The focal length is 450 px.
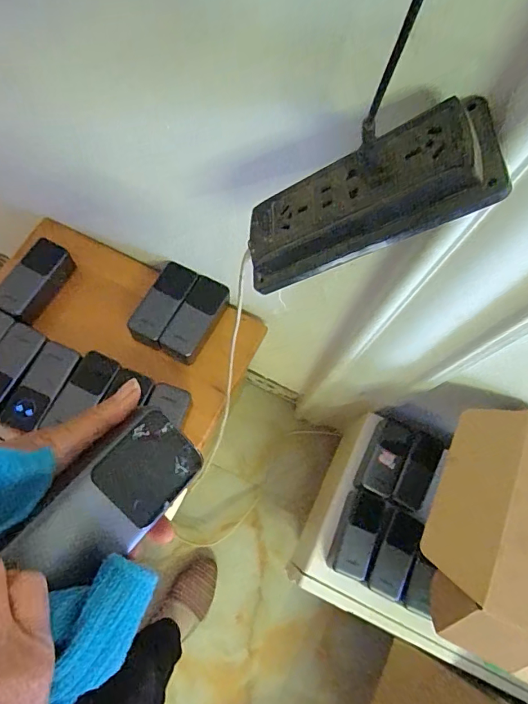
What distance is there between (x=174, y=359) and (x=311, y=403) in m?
0.395

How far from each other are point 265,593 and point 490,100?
1035 mm

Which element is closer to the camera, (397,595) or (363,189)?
(363,189)

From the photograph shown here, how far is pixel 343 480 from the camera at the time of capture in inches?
32.56

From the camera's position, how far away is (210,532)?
105.6 cm

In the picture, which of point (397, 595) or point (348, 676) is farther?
point (348, 676)

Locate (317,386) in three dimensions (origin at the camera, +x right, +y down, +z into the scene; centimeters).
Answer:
(10.3, 6.6, 87.2)

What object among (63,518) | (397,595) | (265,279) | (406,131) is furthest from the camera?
(397,595)

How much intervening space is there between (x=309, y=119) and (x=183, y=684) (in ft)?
3.639

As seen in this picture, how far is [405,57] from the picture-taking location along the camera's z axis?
0.281m

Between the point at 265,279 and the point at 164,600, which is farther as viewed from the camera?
the point at 164,600

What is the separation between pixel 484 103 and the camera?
0.280 m

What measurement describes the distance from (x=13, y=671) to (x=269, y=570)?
0.943 m

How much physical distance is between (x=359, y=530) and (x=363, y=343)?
0.334 metres

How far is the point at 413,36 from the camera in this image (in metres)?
0.268

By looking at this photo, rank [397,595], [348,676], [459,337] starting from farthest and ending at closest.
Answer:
1. [348,676]
2. [397,595]
3. [459,337]

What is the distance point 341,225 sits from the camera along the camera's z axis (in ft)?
1.005

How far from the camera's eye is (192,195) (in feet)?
1.833

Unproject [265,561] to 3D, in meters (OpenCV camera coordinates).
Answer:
(0.005, 0.481, 1.039)

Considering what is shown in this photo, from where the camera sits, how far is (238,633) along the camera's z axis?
39.67 inches

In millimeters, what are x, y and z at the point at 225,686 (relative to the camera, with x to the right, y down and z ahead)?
(-83, 721, 975)

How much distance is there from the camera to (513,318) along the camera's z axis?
43.8 centimetres

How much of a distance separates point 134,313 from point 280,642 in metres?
0.796
